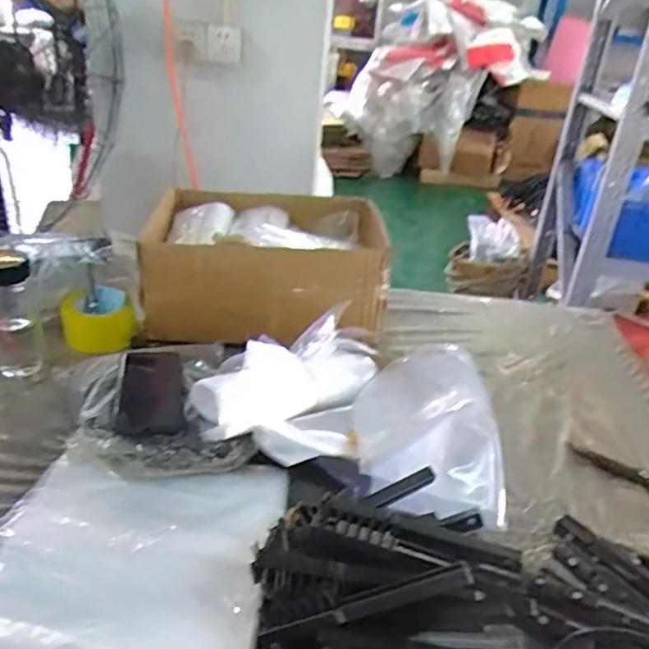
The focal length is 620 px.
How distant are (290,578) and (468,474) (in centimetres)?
30.8

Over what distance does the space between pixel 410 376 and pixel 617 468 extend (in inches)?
11.96

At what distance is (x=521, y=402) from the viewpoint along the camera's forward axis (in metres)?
0.972

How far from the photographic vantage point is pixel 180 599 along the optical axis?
57.8cm

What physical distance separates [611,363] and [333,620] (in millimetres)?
810

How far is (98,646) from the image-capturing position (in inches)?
21.28

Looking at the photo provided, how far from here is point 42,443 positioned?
0.773 metres

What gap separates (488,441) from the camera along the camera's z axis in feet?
2.554

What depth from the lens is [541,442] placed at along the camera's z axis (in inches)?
34.85

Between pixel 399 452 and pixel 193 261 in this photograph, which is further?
pixel 193 261

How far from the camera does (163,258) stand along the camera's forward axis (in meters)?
0.976

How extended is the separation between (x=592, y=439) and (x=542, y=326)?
33.2 centimetres

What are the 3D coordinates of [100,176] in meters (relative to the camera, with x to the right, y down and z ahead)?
(-0.661, -0.436, 1.845)

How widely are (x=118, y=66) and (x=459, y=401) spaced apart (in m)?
1.551

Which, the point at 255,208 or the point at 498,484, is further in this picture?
the point at 255,208

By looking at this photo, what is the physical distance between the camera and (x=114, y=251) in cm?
108.4

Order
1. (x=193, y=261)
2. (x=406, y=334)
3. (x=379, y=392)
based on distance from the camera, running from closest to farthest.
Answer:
(x=379, y=392), (x=193, y=261), (x=406, y=334)

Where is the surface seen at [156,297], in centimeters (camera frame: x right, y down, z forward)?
(-26.8, -4.3, 99.2)

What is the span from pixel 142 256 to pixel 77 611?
22.23 inches

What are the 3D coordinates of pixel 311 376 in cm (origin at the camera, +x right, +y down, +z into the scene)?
(-1.7, 6.7, 81.1)

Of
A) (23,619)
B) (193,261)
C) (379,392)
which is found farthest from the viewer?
(193,261)

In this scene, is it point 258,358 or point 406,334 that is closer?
point 258,358

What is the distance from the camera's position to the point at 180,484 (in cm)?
70.3
